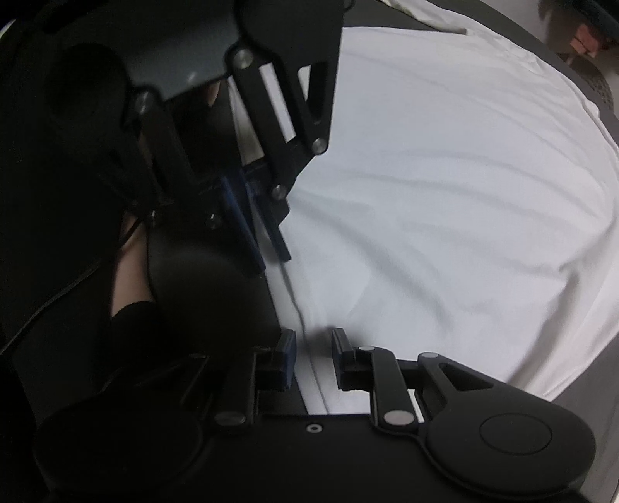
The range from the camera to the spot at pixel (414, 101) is 24 centimetres.
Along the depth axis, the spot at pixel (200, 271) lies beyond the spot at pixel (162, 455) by 14 centimetres.
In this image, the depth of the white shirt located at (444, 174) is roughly 21 centimetres.
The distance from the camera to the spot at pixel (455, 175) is 21 centimetres.
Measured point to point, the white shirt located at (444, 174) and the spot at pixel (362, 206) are 8 centimetres apart.
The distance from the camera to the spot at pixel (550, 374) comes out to 16 centimetres.
